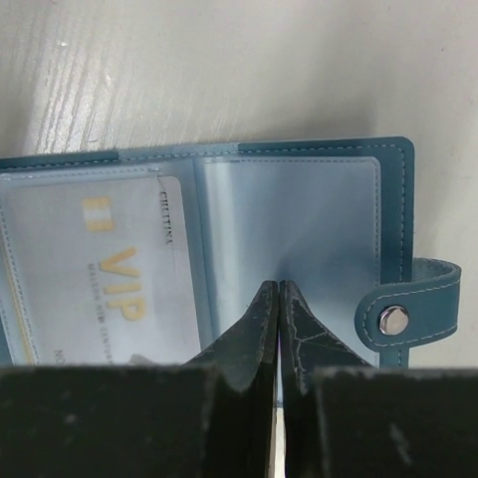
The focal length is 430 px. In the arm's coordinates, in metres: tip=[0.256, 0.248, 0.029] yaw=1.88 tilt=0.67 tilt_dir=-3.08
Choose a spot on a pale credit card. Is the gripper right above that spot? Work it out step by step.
Pale credit card: pixel (90, 226)
Going straight down, the gripper lands at: (267, 269)
Offset right in the image ≈ -0.061 m
Offset up in the image ≈ 0.023 m
Image right, in the arm's axes = (cos(yaw), sin(yaw)) = (cos(1.88), sin(1.88)) = (-0.304, 0.953)
Image up, in the arm's axes = (-sin(yaw), cos(yaw)) = (-0.953, -0.304)
Move = offset right · image right + offset up · image up = -0.061 · (-0.304, 0.953) + 0.023 · (-0.953, -0.304) = (-0.003, -0.065) m
New position = tip + move = (0.256, 0.248) + (-0.003, -0.065) = (0.253, 0.183) m
Distance to move = √((-0.003)² + (-0.065)²) = 0.065 m
Lined up (within 0.02 m)? 0.065 ≥ 0.02, so no
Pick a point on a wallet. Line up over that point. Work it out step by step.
Wallet: pixel (119, 246)
Going straight down, the gripper lands at: (267, 269)
Offset right in the image ≈ -0.053 m
Offset up in the image ≈ 0.016 m
Image right, in the arm's axes = (cos(yaw), sin(yaw)) = (cos(1.88), sin(1.88)) = (-0.304, 0.953)
Image up, in the arm's axes = (-sin(yaw), cos(yaw)) = (-0.953, -0.304)
Move = offset right · image right + offset up · image up = -0.053 · (-0.304, 0.953) + 0.016 · (-0.953, -0.304) = (0.001, -0.055) m
New position = tip + move = (0.256, 0.248) + (0.001, -0.055) = (0.257, 0.193) m
Distance to move = √(0.001² + (-0.055)²) = 0.055 m
Lined up to begin with (within 0.02 m)? 0.055 ≥ 0.02, so no
